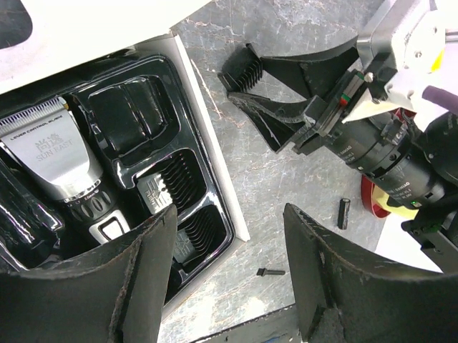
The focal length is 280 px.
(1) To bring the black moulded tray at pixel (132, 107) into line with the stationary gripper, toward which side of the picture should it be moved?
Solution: right
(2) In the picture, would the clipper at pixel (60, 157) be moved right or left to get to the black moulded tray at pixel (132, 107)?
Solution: right
